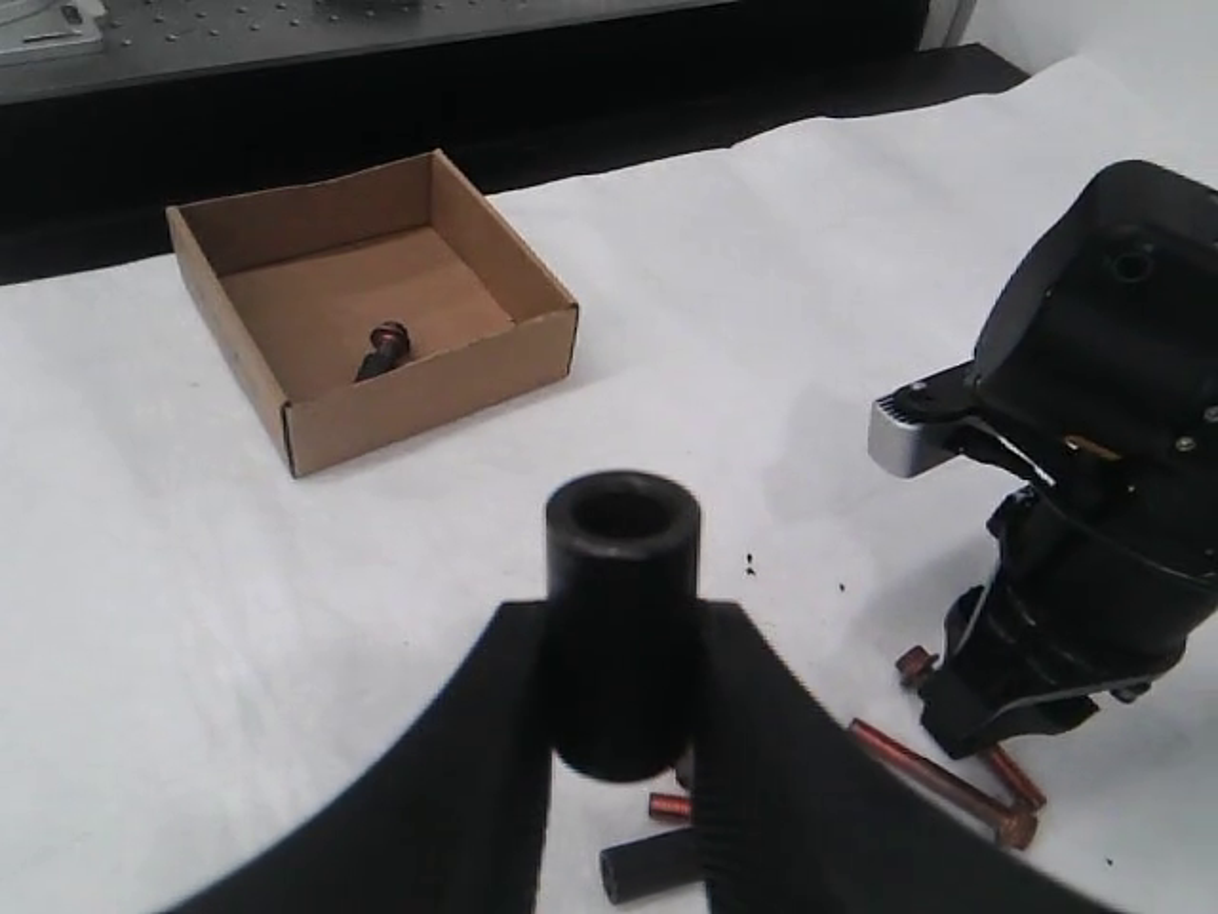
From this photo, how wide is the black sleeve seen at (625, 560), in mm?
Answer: About 17 millimeters, judging by the image.
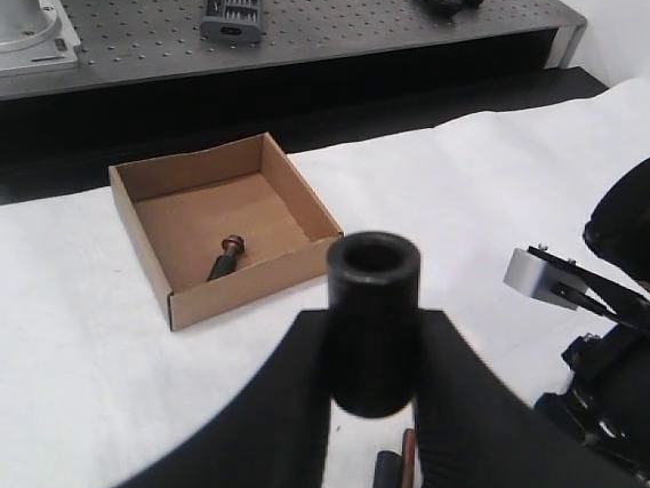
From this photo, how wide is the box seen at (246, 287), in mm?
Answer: About 152 millimeters, judging by the image.
